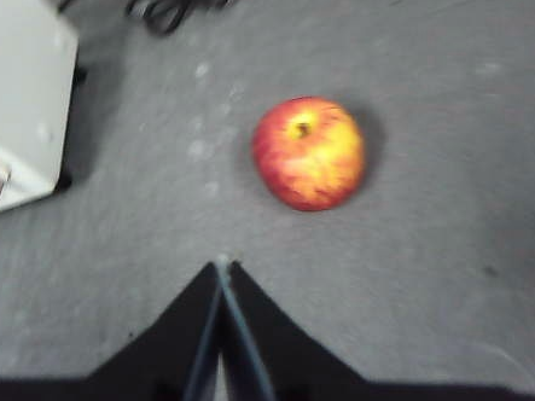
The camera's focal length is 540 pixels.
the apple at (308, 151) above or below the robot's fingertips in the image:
Above.
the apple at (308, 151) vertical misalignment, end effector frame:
Down 4.4 centimeters.
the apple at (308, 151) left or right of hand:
Right.
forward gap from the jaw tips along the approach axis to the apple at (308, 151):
21.7 centimeters.
